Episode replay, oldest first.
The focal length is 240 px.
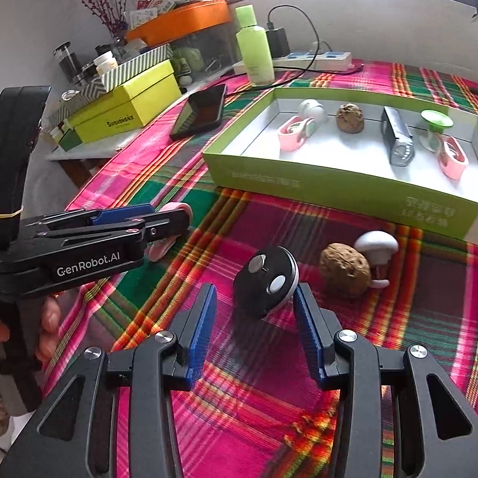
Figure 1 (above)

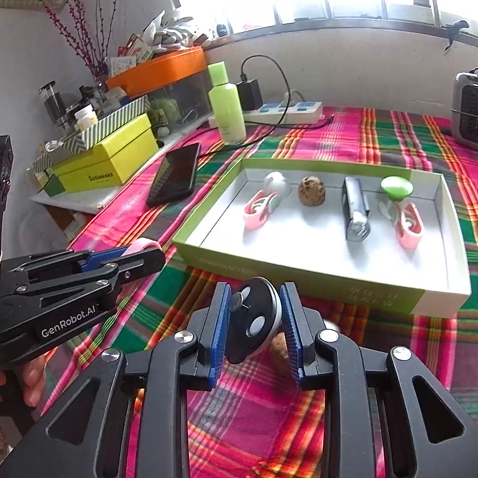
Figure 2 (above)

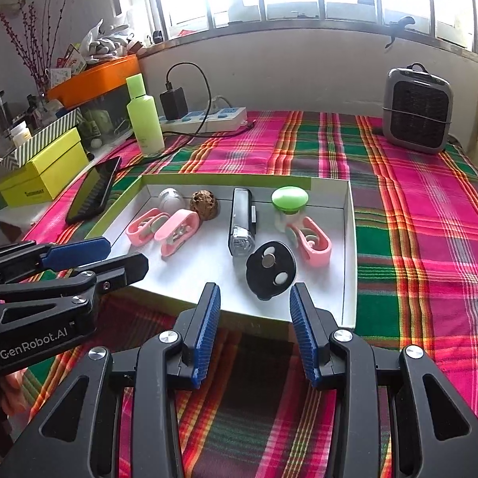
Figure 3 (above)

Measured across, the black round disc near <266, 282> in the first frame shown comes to 39 mm.
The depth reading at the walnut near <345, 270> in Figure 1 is 109 mm.
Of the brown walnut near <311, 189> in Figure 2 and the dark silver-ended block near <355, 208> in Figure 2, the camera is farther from the brown walnut.
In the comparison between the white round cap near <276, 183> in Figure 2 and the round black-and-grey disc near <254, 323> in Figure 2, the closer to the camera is the round black-and-grey disc.
